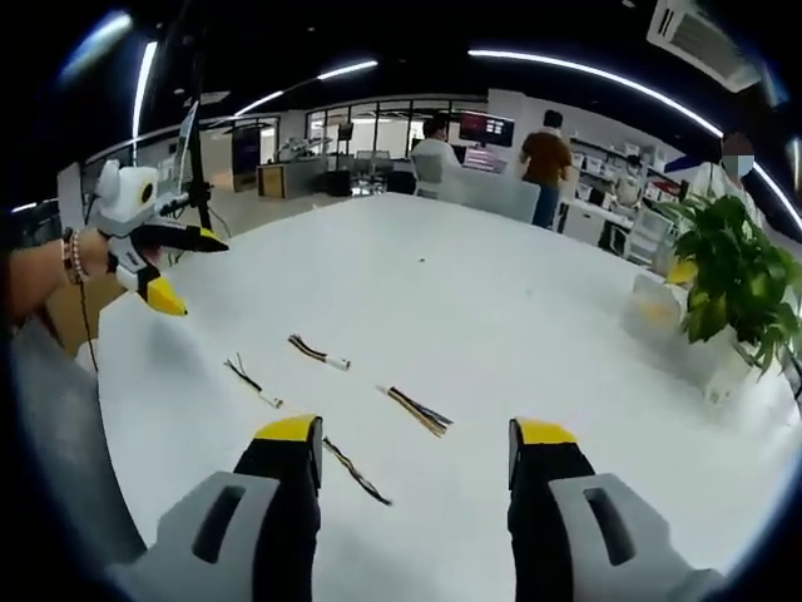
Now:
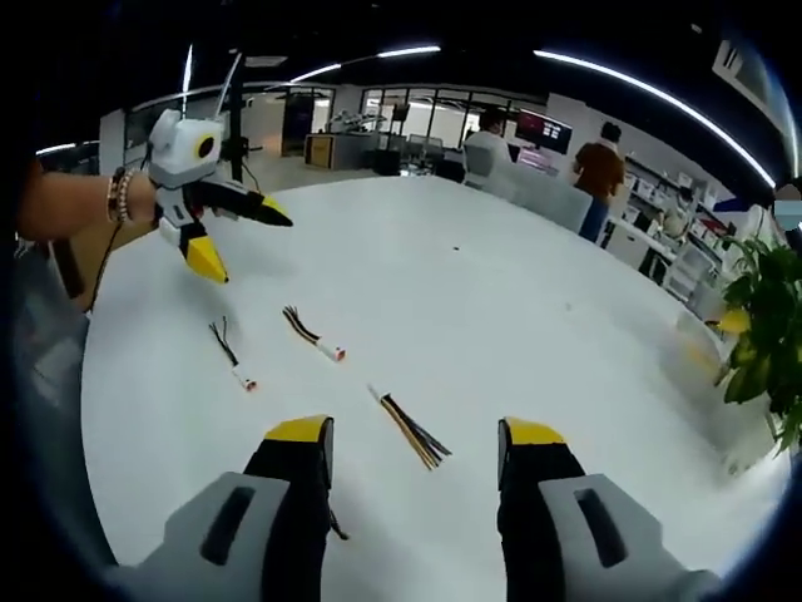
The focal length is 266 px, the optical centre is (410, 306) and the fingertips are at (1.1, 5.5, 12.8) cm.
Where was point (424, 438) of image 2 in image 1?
[429, 415]
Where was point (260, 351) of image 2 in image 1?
[277, 375]
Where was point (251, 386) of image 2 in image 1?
[279, 404]
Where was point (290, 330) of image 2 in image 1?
[298, 353]
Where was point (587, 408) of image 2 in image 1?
[565, 375]
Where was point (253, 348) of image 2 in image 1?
[271, 374]
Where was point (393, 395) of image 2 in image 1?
[397, 386]
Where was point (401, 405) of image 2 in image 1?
[404, 393]
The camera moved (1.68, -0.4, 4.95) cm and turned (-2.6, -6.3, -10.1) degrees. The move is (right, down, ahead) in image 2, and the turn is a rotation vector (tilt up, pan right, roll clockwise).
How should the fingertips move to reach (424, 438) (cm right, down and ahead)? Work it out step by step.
Same point in image 1: (429, 415)
Lens distortion: too large to triangulate
Depth ≈ 17.7 cm
Right of the camera ≈ 1.0 cm
Down from the camera ≈ 9.7 cm
Offset = (right, down, depth) - fingertips = (1.0, 9.7, 17.7) - (1.1, 5.5, 12.8) = (-0.1, 4.2, 4.9) cm
Between the fingers? no
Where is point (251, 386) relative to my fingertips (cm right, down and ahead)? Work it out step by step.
Same point in image 1: (279, 404)
Lens distortion: too large to triangulate
Depth ≈ 18.1 cm
Right of the camera ≈ -13.0 cm
Down from the camera ≈ 6.6 cm
Offset = (right, down, depth) - fingertips = (-13.0, 6.6, 18.1) - (1.1, 5.5, 12.8) = (-14.1, 1.1, 5.3) cm
Between the fingers? no
